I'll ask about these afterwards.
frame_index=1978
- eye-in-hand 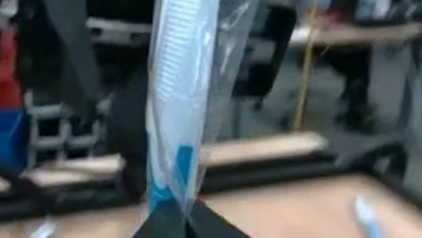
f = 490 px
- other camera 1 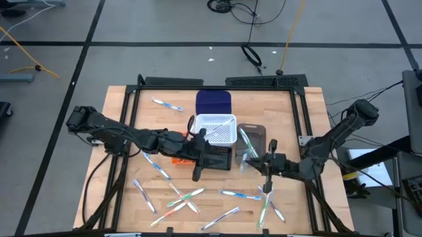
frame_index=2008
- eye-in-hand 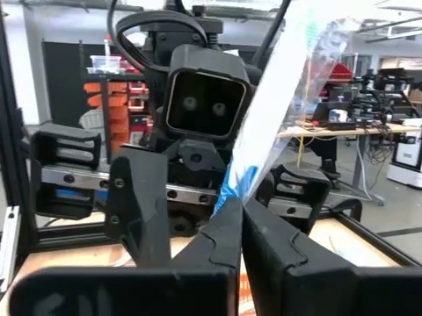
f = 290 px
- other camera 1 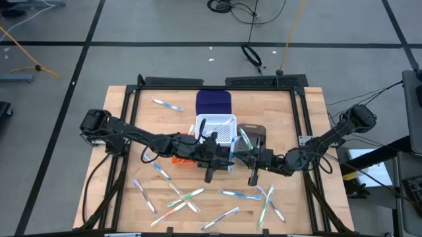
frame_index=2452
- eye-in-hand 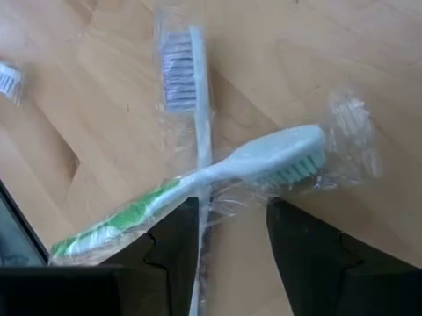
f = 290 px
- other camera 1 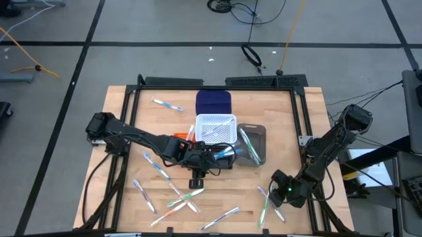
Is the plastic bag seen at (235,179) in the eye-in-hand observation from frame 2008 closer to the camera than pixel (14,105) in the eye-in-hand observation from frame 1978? Yes.
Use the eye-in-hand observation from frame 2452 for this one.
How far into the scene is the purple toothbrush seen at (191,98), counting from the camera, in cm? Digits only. 10.8
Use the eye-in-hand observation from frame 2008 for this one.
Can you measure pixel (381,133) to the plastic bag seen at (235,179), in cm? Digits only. 296.2
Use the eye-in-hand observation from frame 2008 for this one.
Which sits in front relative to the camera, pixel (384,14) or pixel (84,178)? pixel (84,178)
